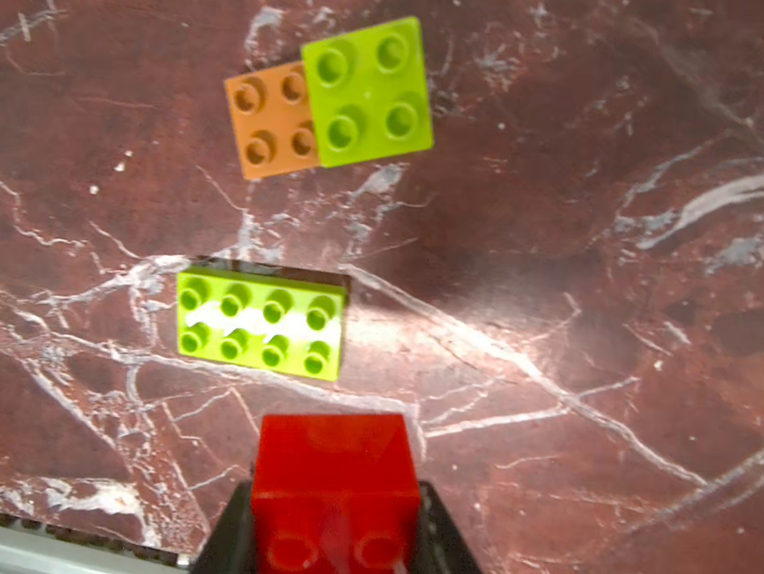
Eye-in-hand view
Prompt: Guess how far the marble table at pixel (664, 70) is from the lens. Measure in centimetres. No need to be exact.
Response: Roughly 13 centimetres from the viewpoint.

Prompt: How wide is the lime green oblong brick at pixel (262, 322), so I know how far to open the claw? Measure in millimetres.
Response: Roughly 34 millimetres.

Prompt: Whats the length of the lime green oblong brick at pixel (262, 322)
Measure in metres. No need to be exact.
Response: I'd guess 0.06 metres.

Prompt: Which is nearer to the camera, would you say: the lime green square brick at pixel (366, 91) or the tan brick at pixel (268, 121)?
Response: It's the lime green square brick.

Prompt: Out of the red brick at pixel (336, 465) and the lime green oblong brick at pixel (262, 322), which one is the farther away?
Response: It would be the lime green oblong brick.

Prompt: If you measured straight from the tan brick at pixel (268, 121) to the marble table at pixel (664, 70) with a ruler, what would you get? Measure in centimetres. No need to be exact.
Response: That's roughly 12 centimetres.

